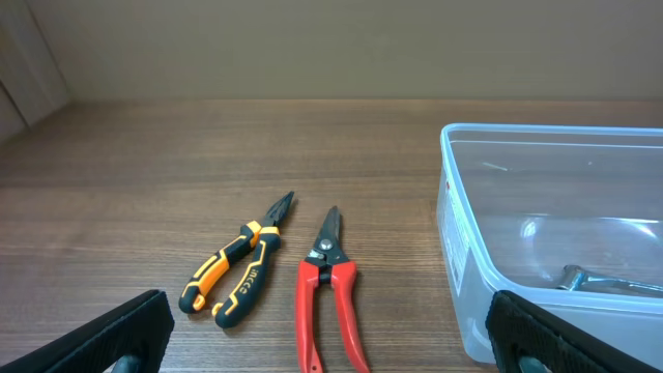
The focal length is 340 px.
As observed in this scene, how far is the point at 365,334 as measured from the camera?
0.835 feet

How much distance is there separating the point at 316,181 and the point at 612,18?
51.6 cm

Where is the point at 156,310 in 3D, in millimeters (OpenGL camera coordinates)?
(-47, -33, -89)

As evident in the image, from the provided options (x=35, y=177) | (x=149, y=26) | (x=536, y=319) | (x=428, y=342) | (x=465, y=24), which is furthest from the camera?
(x=149, y=26)

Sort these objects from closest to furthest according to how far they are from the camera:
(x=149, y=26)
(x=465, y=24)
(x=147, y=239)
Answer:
(x=147, y=239), (x=465, y=24), (x=149, y=26)

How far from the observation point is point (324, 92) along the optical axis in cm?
60.9

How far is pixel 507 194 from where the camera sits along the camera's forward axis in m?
0.334

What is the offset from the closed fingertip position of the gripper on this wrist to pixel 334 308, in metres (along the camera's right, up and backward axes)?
(0.002, -0.065, -0.178)

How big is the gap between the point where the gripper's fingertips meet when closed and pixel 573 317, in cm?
15.0

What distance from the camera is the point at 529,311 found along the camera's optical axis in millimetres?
77

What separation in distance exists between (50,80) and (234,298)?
1.996 ft

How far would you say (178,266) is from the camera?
1.020 ft

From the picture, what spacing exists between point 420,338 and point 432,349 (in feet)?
0.038

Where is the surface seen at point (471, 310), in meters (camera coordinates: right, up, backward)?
(0.090, -0.080, -0.217)

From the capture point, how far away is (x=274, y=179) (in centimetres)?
41.8

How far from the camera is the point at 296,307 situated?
0.266m

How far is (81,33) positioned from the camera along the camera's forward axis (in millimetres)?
572

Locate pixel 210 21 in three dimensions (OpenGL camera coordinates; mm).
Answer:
(-200, 272, -548)

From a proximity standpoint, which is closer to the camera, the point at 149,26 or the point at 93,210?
the point at 93,210

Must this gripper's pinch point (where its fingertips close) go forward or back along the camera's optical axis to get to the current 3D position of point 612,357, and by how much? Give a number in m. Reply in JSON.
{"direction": "back", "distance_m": 0.037}

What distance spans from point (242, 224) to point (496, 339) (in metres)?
0.299

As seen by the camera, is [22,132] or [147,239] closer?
[147,239]

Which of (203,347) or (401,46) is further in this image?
(401,46)

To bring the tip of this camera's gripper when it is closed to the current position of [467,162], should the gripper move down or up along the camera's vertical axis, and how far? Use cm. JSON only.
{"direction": "up", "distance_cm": 5.7}

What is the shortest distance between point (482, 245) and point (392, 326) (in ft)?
0.352

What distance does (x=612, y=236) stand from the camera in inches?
12.79

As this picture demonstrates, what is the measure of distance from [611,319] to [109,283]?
36.6cm
